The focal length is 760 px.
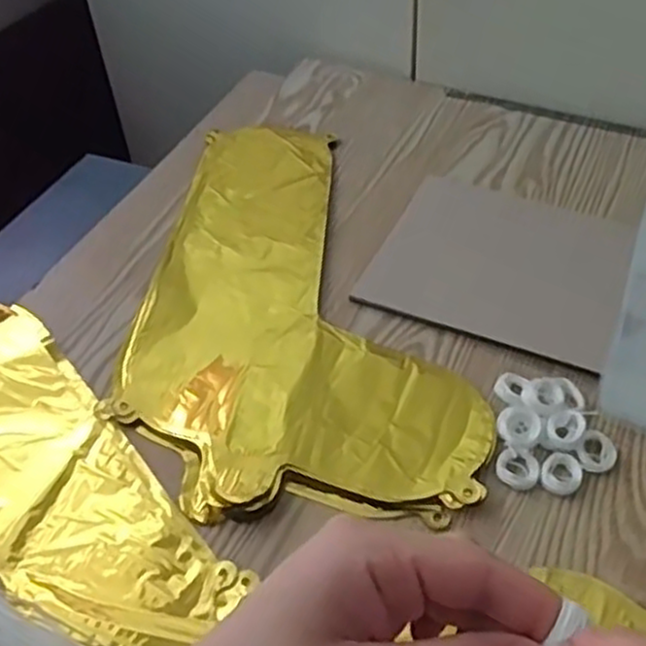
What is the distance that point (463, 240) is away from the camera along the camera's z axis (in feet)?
2.091

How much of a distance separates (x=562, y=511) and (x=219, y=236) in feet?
1.121

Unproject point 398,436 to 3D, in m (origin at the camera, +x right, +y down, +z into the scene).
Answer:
(0.049, 0.073, 0.494)

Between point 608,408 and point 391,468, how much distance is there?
0.489 ft

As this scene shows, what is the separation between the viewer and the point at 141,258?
62.5cm

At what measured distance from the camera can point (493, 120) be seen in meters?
0.752

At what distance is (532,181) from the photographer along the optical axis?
687 millimetres

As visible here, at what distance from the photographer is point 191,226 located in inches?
25.38

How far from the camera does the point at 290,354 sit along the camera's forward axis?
0.547 m

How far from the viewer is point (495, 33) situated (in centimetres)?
76.6

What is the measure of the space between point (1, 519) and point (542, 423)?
1.120ft

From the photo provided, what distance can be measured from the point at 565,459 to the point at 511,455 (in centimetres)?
3.2

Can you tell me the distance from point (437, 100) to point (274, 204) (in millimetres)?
235

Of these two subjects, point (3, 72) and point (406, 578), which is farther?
point (3, 72)

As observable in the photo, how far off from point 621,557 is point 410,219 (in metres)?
0.324

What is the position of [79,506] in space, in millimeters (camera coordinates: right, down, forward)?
(-151, 114, 470)

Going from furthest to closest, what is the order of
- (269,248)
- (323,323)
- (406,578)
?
(269,248) > (323,323) > (406,578)

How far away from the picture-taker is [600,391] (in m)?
0.505

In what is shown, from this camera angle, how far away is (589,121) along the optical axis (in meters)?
0.745

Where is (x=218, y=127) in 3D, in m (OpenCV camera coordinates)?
(-0.104, -0.193, 0.748)

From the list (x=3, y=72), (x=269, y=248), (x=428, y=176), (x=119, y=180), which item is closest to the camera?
(x=269, y=248)

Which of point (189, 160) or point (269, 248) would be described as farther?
point (189, 160)

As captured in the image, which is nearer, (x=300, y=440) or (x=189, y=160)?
(x=300, y=440)
